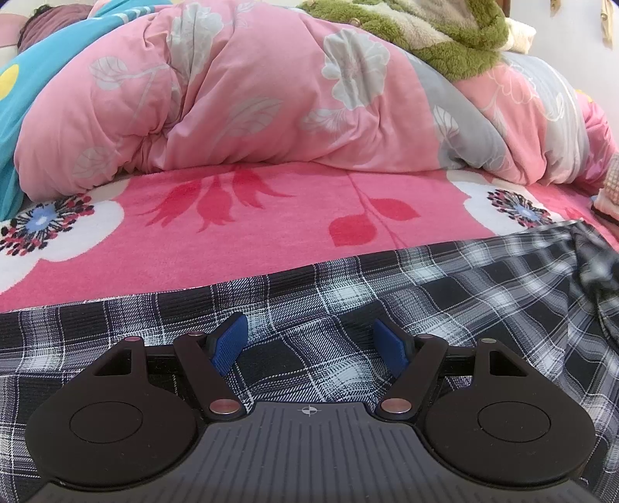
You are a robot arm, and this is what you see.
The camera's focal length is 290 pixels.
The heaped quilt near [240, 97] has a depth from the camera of 0.251 m.
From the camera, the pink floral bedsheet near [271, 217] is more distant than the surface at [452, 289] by 0.073 m.
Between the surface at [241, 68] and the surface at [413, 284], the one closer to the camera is the surface at [413, 284].
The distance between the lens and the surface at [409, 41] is 0.290 m.
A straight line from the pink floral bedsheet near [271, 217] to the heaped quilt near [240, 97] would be 0.127 m long.
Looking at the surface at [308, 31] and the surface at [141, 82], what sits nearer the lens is the surface at [141, 82].
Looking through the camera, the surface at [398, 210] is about 0.288 m away.
